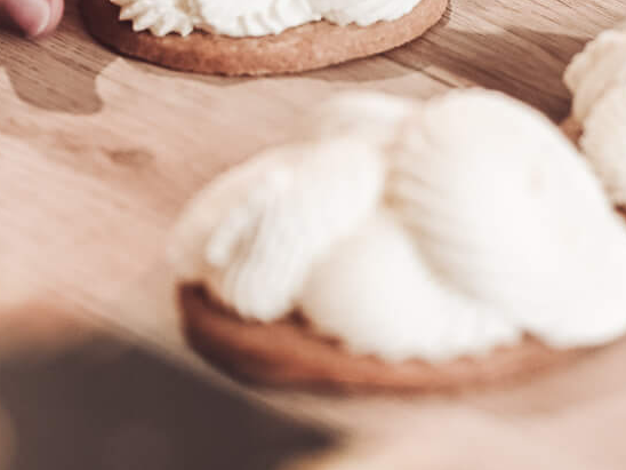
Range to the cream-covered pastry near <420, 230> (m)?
0.611 m
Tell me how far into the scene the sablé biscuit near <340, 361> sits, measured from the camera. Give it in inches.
23.7 in
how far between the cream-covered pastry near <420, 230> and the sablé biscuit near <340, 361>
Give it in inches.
1.1 in
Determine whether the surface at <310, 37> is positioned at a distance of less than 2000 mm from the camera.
Yes
